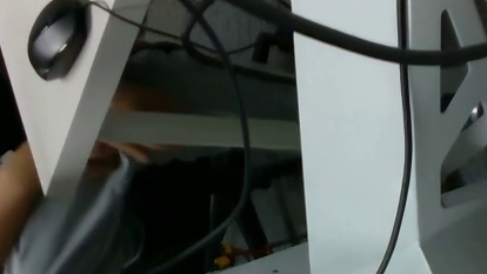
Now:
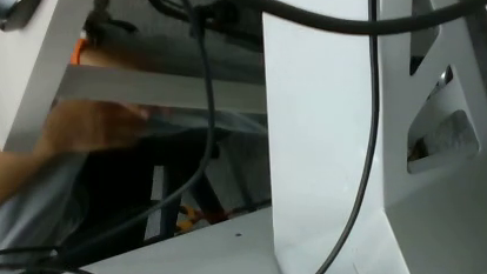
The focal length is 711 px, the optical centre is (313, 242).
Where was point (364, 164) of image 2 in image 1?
[398, 198]
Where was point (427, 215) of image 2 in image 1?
[463, 248]
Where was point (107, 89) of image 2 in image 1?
[145, 132]
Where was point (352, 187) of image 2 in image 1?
[387, 222]
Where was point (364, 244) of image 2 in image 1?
out of view
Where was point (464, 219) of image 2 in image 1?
out of view
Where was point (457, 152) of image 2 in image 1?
out of view
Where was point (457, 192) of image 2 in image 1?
out of view
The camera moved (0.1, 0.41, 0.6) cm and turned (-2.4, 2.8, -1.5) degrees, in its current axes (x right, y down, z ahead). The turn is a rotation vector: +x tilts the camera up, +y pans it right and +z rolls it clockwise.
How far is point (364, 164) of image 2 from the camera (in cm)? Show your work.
Match in image 1: (398, 198)
Lens distortion: small
With the camera's turn undone = (398, 198) rotated by (2.4, -2.8, 1.5) degrees = (365, 170)
Parallax in y = 170 - 164 = 6 px, too small to triangulate
Depth ≈ 41.7 cm
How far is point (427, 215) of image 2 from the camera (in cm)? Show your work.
Match in image 1: (463, 248)
Lens distortion: small
With the camera's turn undone = (463, 248) rotated by (2.4, -2.8, 1.5) degrees = (427, 222)
Parallax in y = 222 - 215 = 7 px, too small to triangulate
Depth ≈ 44.3 cm
